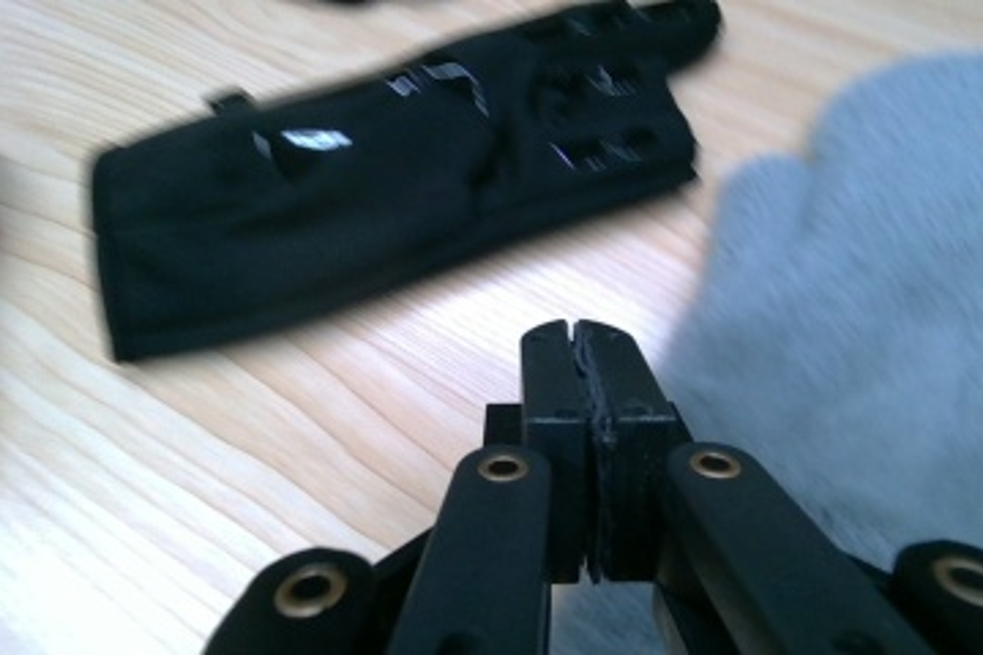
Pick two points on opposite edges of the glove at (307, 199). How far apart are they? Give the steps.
Physical span ~ 17.8 cm
Endpoints: (98, 257), (672, 100)
Span in the image = sqrt((672 - 98)**2 + (257 - 100)**2) = 595 px
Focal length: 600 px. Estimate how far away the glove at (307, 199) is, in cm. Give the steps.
Distance from the camera = focal length * physical span / span in the image = 600 * 17.8 / 595 = 17.9 cm
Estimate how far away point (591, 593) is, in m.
0.130
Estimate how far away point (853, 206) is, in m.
0.155
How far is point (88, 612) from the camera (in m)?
0.141
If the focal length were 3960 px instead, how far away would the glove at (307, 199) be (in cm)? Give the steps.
Distance from the camera = focal length * physical span / span in the image = 3960 * 17.8 / 595 = 118.5 cm
